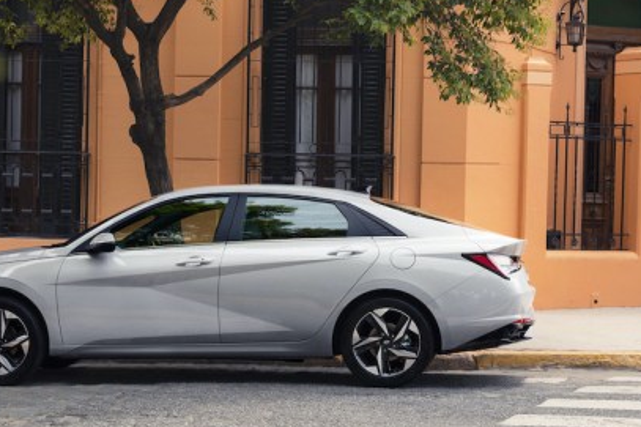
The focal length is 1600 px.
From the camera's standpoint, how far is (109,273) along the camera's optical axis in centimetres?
1224

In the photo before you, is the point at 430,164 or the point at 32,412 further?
the point at 430,164

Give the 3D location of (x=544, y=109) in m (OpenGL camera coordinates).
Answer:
(2.59, 1.21, -18.62)

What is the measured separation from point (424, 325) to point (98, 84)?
7.28 meters

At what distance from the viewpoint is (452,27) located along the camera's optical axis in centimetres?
1491

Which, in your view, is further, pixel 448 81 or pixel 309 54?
pixel 309 54

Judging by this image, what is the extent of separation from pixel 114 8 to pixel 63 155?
1.75 metres

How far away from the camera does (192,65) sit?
18.3m

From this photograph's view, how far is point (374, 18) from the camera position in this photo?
13.8m

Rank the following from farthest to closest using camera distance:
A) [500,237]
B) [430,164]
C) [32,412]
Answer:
[430,164], [500,237], [32,412]

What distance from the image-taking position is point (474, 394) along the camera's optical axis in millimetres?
11868

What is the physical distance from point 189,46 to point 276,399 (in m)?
7.71

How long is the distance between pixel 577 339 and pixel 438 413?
15.5 feet

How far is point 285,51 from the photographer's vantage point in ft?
60.3

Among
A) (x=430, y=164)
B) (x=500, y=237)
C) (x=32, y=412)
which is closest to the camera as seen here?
(x=32, y=412)

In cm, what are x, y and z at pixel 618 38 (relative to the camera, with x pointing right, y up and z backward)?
(408, 240, -2205)

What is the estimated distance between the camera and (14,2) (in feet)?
58.1

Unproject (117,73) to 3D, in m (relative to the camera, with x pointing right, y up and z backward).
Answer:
(-2.32, 1.60, -18.20)

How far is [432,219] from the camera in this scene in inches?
499

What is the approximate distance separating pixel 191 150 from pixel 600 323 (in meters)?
4.99

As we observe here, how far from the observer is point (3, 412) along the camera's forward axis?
10.6 metres

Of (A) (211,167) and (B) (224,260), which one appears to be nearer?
(B) (224,260)

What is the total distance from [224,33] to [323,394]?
7657mm
